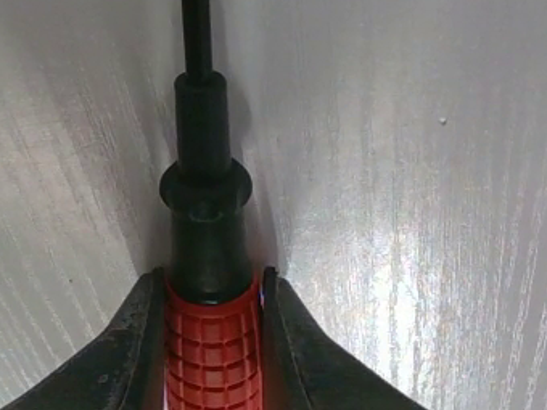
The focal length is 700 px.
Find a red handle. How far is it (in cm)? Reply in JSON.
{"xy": [211, 328], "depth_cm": 13.4}
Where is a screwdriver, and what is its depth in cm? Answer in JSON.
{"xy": [206, 182], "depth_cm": 12.1}
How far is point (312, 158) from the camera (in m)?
0.132
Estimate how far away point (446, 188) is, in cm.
13.7
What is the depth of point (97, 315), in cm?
15.8
